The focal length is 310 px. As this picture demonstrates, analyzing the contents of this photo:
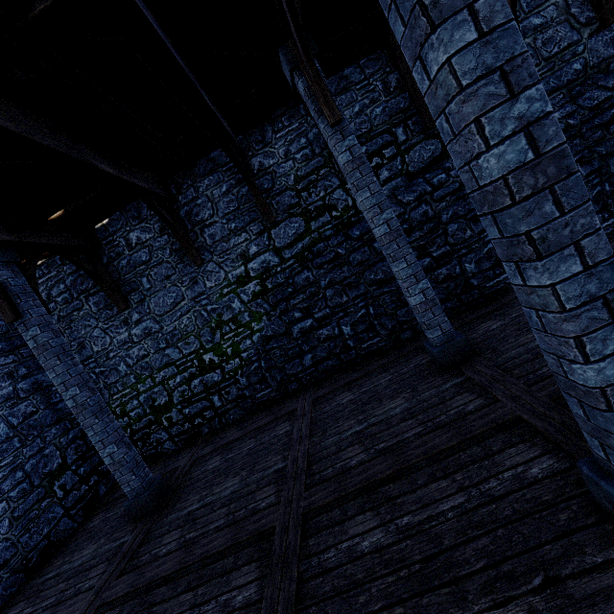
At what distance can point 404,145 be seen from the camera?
6.95 m

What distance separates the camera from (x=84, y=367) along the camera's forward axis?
8.12m

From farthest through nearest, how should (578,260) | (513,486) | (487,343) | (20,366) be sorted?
(20,366), (487,343), (513,486), (578,260)

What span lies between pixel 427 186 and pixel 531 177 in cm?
582

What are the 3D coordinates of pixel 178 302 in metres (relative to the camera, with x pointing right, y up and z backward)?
(-3.23, 0.11, -7.74)

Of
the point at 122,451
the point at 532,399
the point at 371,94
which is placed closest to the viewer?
the point at 532,399

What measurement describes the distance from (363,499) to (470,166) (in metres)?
3.32

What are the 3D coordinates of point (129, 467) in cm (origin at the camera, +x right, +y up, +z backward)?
(-323, -292, -557)

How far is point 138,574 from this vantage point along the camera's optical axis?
4090 millimetres

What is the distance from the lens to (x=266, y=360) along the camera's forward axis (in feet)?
25.4

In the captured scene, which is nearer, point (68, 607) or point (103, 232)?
point (68, 607)

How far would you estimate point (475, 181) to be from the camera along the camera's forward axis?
1695 mm

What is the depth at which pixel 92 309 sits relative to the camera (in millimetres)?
7887

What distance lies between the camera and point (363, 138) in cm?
698

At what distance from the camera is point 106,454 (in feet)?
18.1

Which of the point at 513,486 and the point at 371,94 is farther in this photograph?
the point at 371,94

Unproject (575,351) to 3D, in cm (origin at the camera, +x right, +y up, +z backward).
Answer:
(143, -24, -163)

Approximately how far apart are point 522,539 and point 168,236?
316 inches

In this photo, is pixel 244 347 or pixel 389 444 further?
pixel 244 347

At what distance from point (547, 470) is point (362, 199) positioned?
3.89 meters

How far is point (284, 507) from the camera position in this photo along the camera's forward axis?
3.83m

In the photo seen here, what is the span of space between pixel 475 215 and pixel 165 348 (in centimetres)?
799

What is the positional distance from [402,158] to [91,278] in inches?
302
